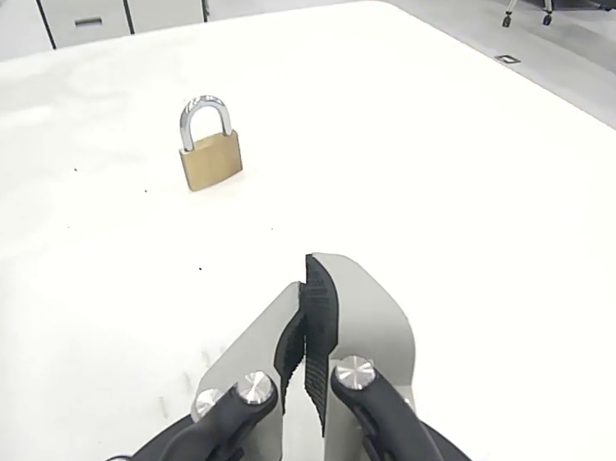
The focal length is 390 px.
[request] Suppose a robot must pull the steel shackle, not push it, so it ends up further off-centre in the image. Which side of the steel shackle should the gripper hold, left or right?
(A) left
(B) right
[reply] A
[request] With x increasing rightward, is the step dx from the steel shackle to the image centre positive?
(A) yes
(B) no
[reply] A
